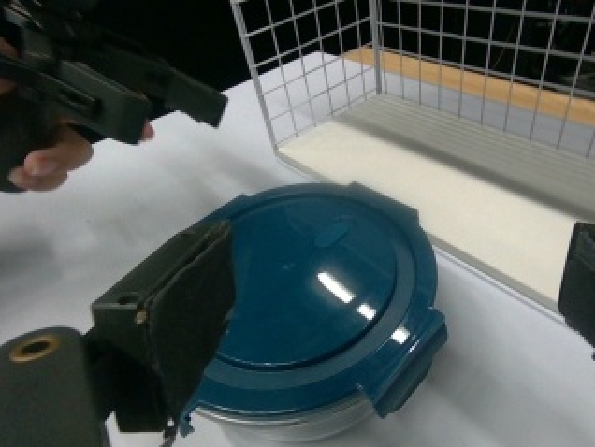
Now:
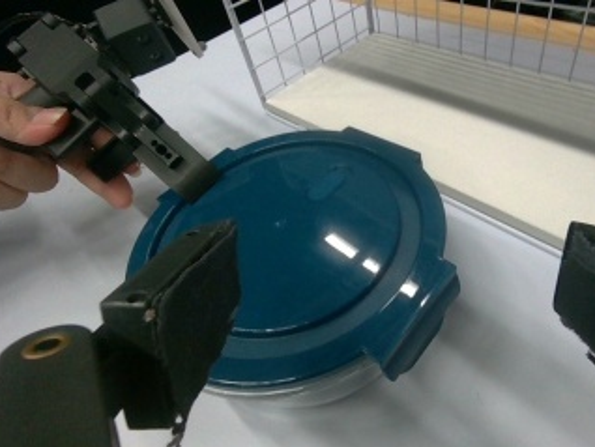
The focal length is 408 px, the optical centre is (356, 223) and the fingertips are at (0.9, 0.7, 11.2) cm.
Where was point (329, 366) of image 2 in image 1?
[325, 400]
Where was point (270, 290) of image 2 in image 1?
[275, 328]
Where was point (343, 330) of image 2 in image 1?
[337, 369]
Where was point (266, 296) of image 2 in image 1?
[267, 332]
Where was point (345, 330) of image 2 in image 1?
[339, 369]
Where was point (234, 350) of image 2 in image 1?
[233, 380]
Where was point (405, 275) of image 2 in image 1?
[397, 322]
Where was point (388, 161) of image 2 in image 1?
[388, 216]
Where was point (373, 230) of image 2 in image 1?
[371, 279]
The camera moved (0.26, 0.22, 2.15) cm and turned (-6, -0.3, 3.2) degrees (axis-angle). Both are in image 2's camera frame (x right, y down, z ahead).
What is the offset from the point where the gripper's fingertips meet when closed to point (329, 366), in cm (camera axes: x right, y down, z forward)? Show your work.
Match in image 1: (325, 400)
Lens distortion: small
With the camera's turn undone = (325, 400) rotated by (6, 0.3, -3.2) degrees = (337, 353)
Disparity in y = 353 - 366 = -13 px
Pixels from centre = 353 - 223 = 130 px
Depth = (focal length × move down - pixels from centre × move ahead) / disparity = (408 × 0.22 - 130 × 2.15) / (-13) = (89.76 - 279.5) / (-13) = -189.74 / (-13) = 14.6 cm
Right of the camera = (x - centre x) × depth / focal length = (329 - 356) × 14.6 / 408 = -1.0 cm
Down from the camera = (y - centre y) × depth / focal length = (366 - 223) × 14.6 / 408 = 5.1 cm
Offset = (right, down, depth) - fingertips = (-1.0, 5.1, 14.6) - (0.9, 0.7, 11.2) = (-1.9, 4.4, 3.4) cm
Is that point where the fingertips would close? no
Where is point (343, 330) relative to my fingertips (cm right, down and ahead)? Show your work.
Match in image 1: (337, 369)
Lens distortion: small
With the camera's turn undone = (337, 369) rotated by (6, 0.3, -3.2) degrees = (346, 323)
Disparity in y = 323 - 330 = -7 px, too small to triangulate
Estimated depth ≈ 14.9 cm
Right of the camera = (x - centre x) × depth / focal length = (343 - 356) × 14.9 / 408 = -0.5 cm
Down from the camera = (y - centre y) × depth / focal length = (330 - 223) × 14.9 / 408 = 3.9 cm
Offset = (right, down, depth) - fingertips = (-0.5, 3.9, 14.9) - (0.9, 0.7, 11.2) = (-1.4, 3.2, 3.7) cm
Is that point where the fingertips would close? no
